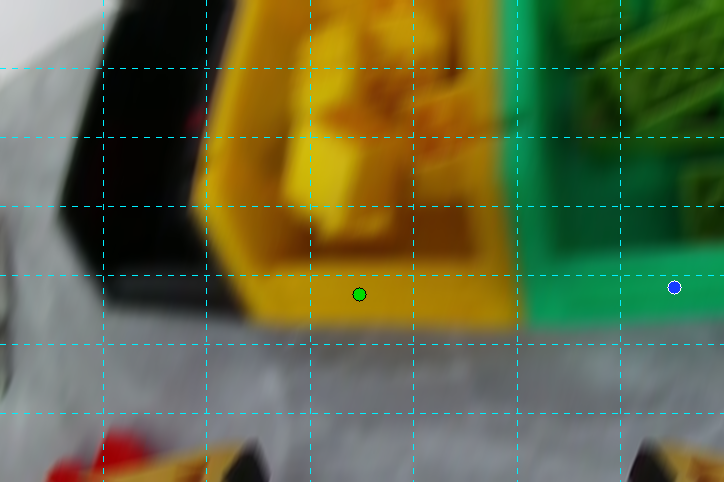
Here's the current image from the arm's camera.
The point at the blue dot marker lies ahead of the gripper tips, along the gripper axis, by 4 inches.
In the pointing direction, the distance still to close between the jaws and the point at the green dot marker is 5 inches.
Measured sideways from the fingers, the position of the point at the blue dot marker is 3 inches right.
